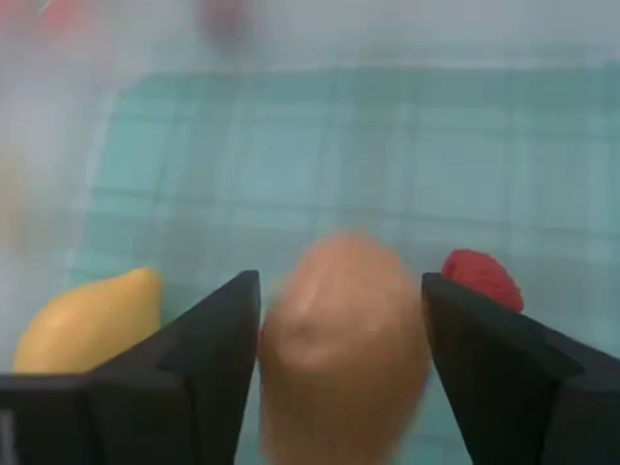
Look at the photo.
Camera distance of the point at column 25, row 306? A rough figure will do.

18 cm

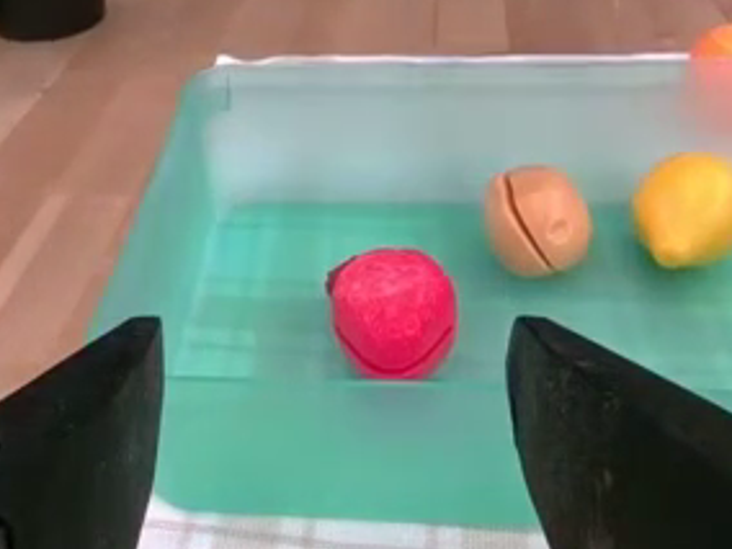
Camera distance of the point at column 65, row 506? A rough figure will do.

7 cm

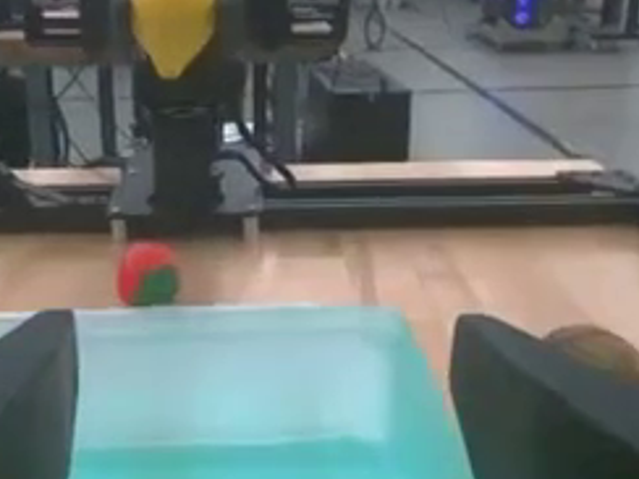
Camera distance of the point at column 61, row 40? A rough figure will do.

47 cm

